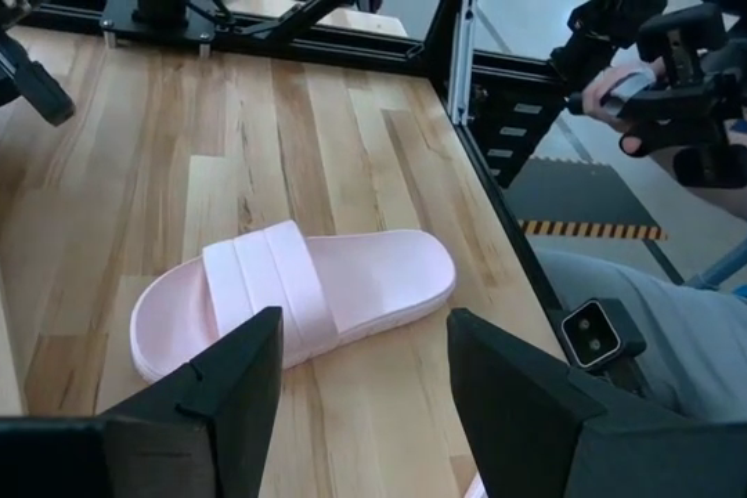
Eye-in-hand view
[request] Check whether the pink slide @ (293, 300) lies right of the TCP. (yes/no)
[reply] No.
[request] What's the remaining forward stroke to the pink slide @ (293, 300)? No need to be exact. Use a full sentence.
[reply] Only counting the approach direction, the pink slide @ (293, 300) is forward of the fingertip plane by 0.16 meters.
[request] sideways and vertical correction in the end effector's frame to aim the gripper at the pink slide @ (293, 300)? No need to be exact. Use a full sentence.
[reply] In gripper coordinates, pointing the fingers straight at the pink slide @ (293, 300) calls for a shift of 0.03 meters left and 0.07 meters down.
